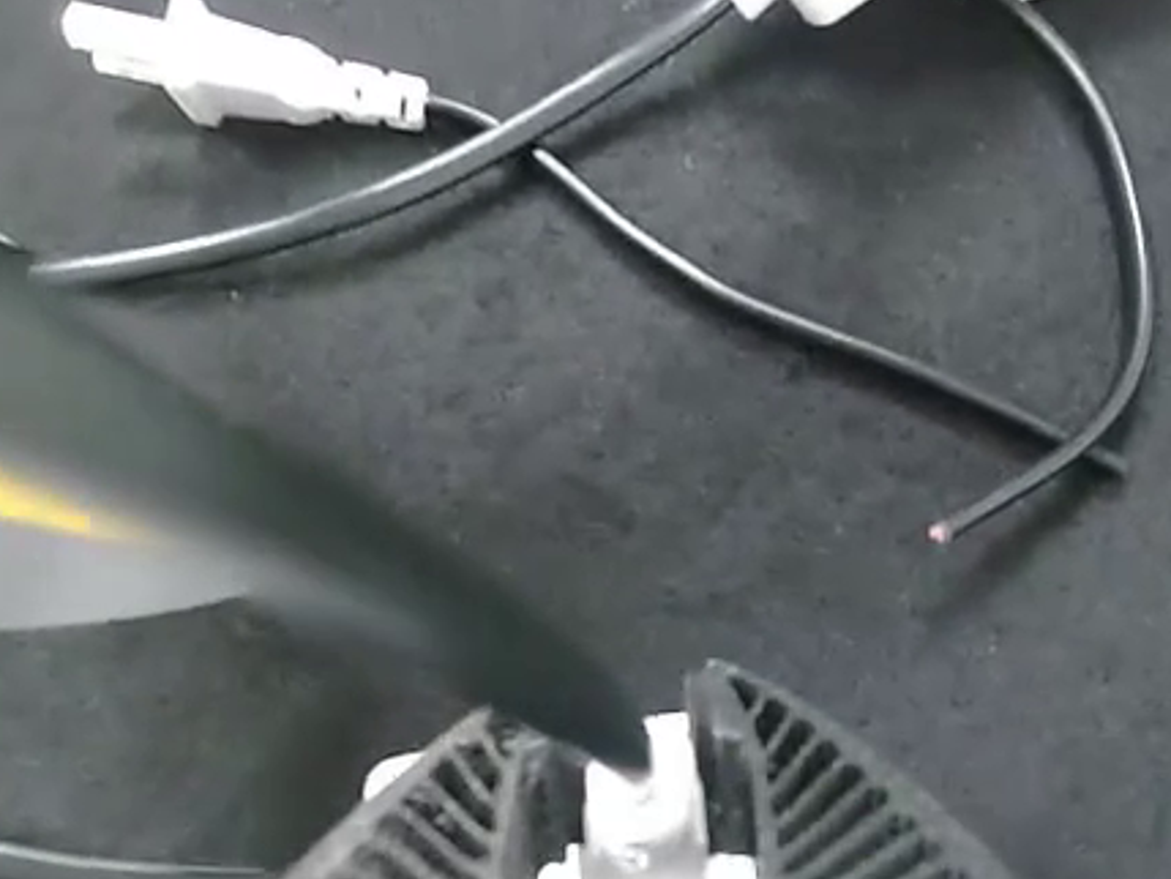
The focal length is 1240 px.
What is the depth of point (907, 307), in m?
0.196
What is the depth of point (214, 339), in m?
0.194
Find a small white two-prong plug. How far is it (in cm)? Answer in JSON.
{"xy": [268, 75], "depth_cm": 19.5}
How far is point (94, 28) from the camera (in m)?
0.190
